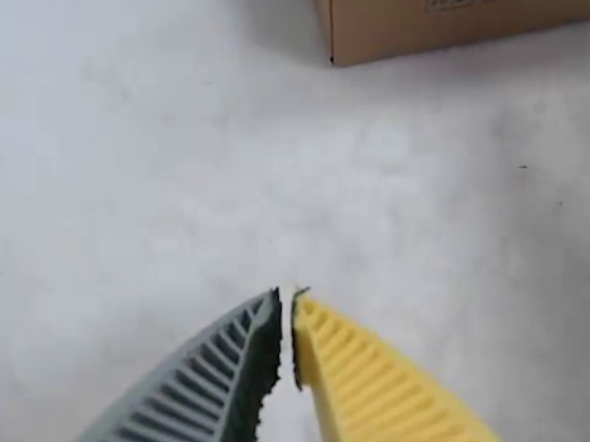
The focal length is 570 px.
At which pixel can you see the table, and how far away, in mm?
(67, 145), 228 mm

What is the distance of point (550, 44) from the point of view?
0.230m

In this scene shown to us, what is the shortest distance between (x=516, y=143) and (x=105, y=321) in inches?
6.27

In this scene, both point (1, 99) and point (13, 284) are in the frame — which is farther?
point (1, 99)

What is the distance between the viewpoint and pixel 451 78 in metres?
0.227

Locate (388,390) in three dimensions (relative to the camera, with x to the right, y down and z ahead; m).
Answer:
(0.017, 0.030, 0.101)

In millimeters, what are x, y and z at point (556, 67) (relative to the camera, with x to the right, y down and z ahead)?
(106, -62, 225)

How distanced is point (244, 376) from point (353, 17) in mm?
151

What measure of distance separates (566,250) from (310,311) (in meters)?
0.108

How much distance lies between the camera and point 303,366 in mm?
122

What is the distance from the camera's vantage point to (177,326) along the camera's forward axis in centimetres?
19.0

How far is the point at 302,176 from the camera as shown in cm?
21.2

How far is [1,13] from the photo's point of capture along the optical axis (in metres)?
0.266

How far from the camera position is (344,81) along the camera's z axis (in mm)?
231

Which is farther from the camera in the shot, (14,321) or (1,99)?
(1,99)

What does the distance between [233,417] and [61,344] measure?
11.5 centimetres

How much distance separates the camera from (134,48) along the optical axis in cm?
24.9

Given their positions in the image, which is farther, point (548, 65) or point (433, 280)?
point (548, 65)
